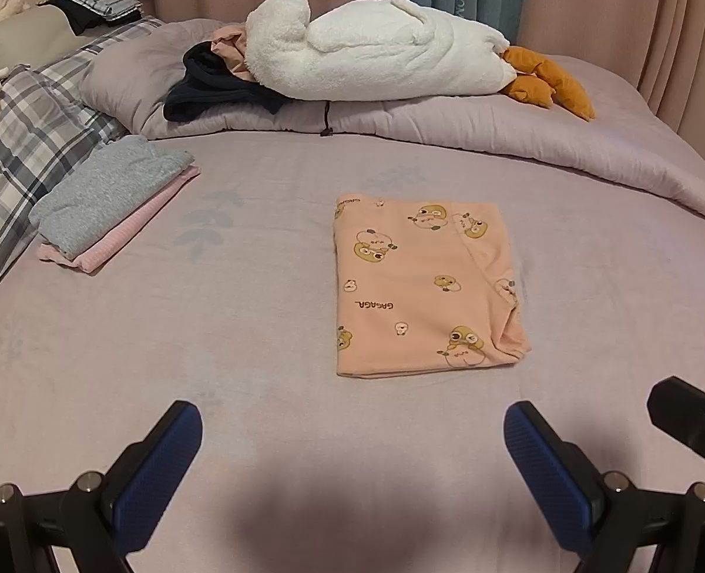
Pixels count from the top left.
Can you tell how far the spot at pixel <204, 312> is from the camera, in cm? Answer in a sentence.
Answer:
The distance from the camera to the spot at pixel <204, 312> is 35.4cm.
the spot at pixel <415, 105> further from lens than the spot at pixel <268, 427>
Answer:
Yes
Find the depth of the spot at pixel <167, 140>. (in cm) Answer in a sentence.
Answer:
The spot at pixel <167, 140> has a depth from the camera of 63.2cm.
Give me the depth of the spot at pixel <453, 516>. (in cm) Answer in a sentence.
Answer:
Seen from the camera, the spot at pixel <453, 516> lies at a depth of 22.3cm.
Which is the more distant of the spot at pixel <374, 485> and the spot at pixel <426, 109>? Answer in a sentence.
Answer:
Of the spot at pixel <374, 485> and the spot at pixel <426, 109>, the one farther from the camera is the spot at pixel <426, 109>.
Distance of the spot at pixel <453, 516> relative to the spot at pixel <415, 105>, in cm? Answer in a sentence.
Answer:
distance from the spot at pixel <415, 105> to the spot at pixel <453, 516> is roughly 60.3cm
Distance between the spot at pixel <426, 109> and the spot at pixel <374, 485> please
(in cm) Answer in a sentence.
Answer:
The straight-line distance between the spot at pixel <426, 109> and the spot at pixel <374, 485> is 57.6cm.
